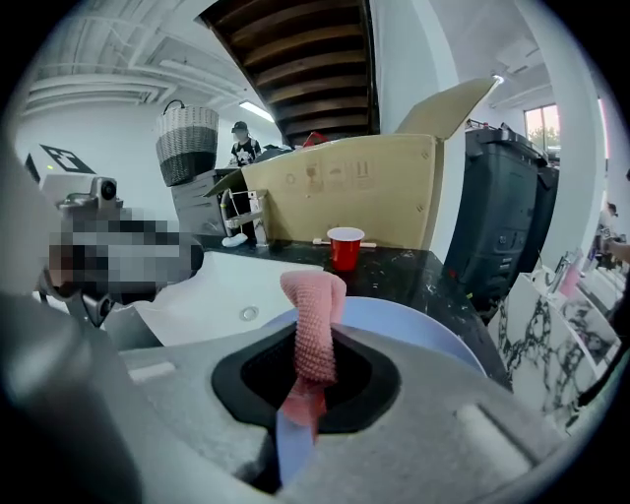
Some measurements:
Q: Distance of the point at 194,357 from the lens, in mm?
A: 43 millimeters.
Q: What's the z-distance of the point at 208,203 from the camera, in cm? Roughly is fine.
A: 70 centimeters.
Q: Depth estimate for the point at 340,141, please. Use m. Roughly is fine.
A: 0.28 meters.
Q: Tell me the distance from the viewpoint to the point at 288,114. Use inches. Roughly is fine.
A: 60 inches.
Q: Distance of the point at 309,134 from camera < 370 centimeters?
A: Yes.
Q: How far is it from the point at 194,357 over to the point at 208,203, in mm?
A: 883 millimeters.
